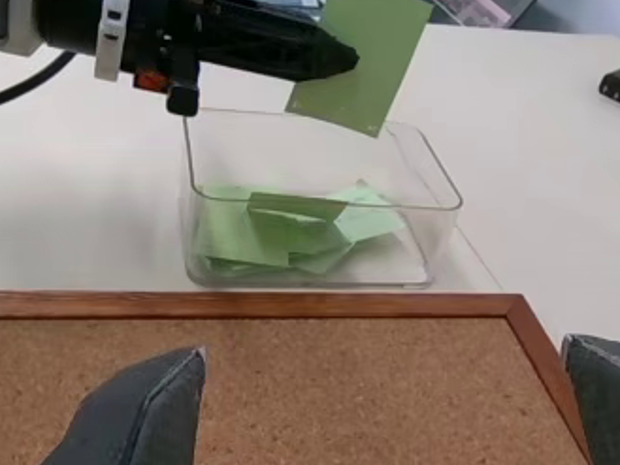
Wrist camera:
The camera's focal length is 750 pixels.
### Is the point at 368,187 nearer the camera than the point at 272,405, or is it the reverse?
point at 272,405

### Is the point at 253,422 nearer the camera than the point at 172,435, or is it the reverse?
point at 172,435

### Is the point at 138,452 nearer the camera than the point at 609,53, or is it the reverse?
point at 138,452

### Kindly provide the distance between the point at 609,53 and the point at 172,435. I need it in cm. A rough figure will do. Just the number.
85

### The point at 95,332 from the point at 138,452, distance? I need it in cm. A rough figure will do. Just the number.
27

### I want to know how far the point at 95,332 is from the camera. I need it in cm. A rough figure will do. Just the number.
33

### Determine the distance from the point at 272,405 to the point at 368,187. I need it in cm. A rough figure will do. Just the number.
20

